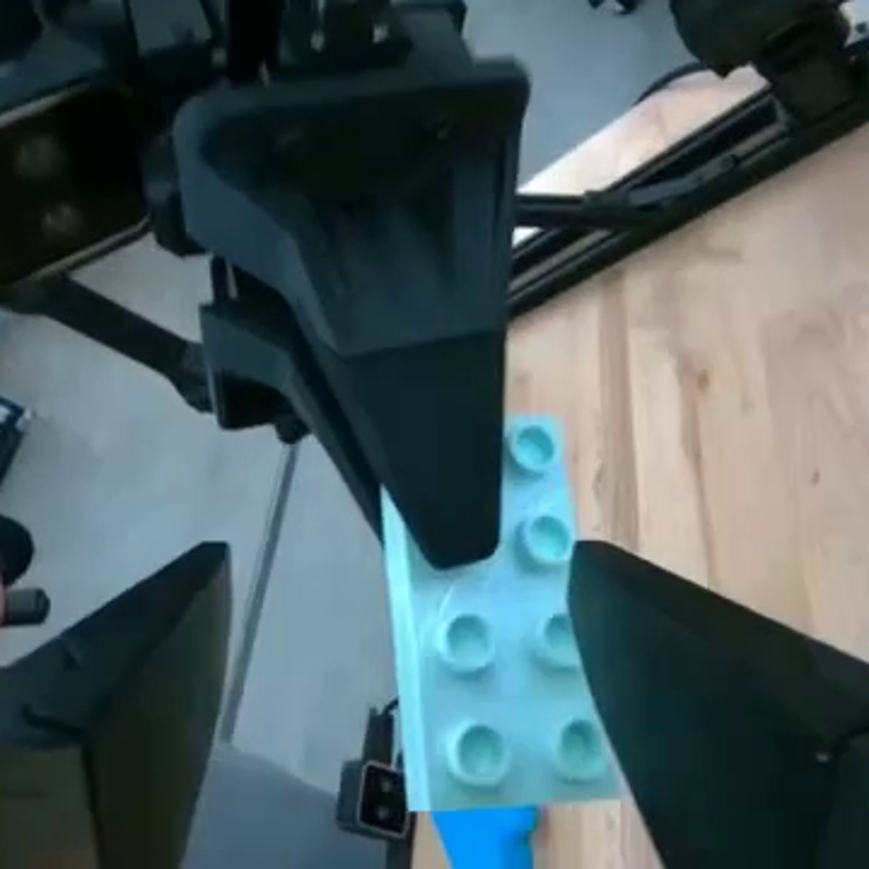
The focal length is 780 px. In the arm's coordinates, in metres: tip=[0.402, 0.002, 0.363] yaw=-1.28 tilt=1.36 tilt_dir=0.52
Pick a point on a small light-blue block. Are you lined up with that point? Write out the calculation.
Small light-blue block: pixel (505, 749)
Where the gripper would land, going straight down: (524, 654)
Offset right in the image ≈ -0.008 m
Offset up in the image ≈ -0.011 m
Image right, in the arm's axes = (cos(yaw), sin(yaw)) = (cos(-1.28), sin(-1.28)) = (0.287, -0.958)
Image up, in the arm's axes = (-sin(yaw), cos(yaw)) = (0.958, 0.287)
Move = offset right × image right + offset up × image up = -0.008 × (0.287, -0.958) + (-0.011) × (0.958, 0.287) = (-0.013, 0.005) m
Target = tip + move = (0.402, 0.002) + (-0.013, 0.005) = (0.389, 0.007) m
Length of the move = √((-0.013)² + 0.005²) = 0.014 m
Lined up (within 0.02 m)? 0.014 < 0.02, so yes
